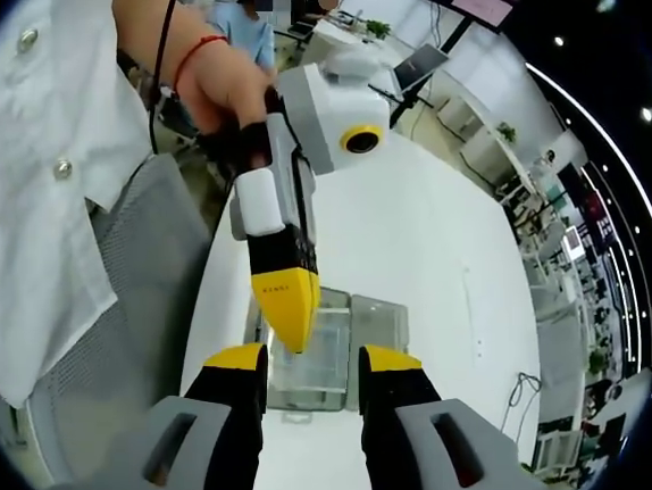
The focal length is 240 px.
Of the grey chair at x=142, y=291 and point x=431, y=55, the more remote from the camera is point x=431, y=55.
The actual distance between point x=435, y=60 and the grey chair at x=142, y=291 is close to 968 millimeters.
The distance from the camera to point x=435, y=60 is 581 millimeters.
